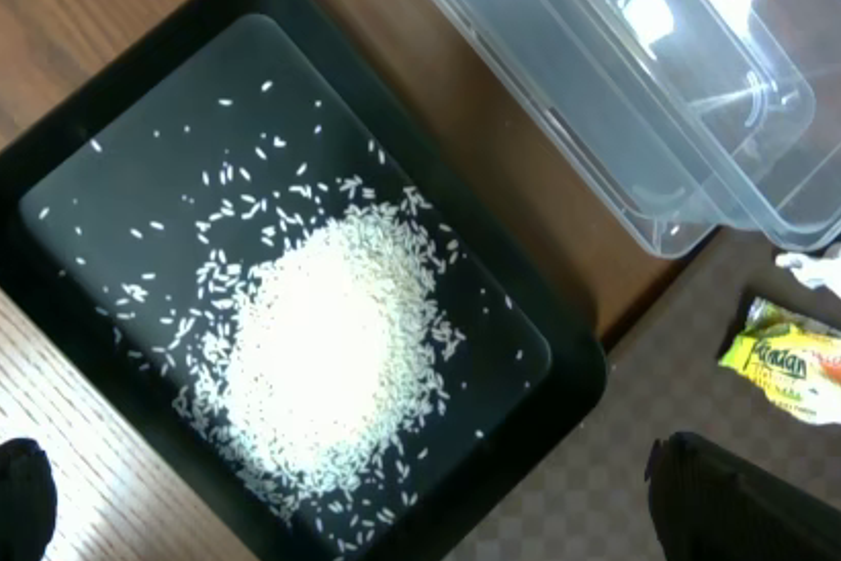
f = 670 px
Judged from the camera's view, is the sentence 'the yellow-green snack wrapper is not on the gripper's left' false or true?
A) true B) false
A
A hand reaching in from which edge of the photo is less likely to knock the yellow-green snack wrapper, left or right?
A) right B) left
B
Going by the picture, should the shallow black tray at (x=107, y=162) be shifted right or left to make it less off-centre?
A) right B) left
A
